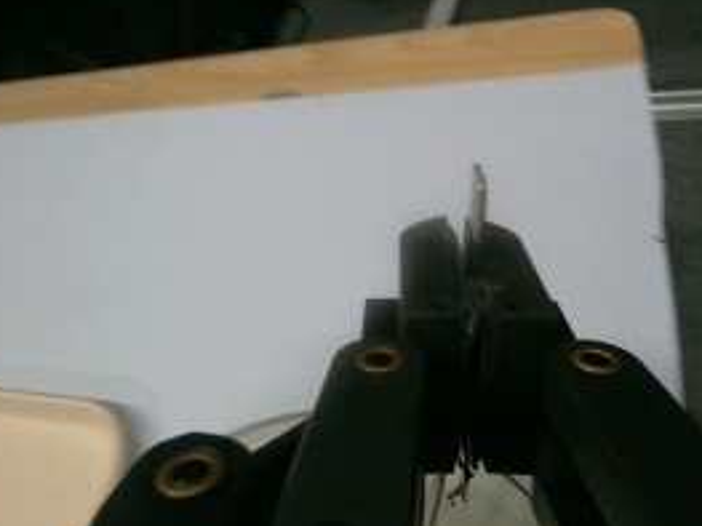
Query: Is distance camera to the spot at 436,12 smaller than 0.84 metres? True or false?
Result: False.
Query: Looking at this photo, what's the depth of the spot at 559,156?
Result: 0.287 metres.
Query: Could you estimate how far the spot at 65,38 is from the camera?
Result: 1.557 metres.
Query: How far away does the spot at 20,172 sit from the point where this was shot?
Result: 0.442 metres.
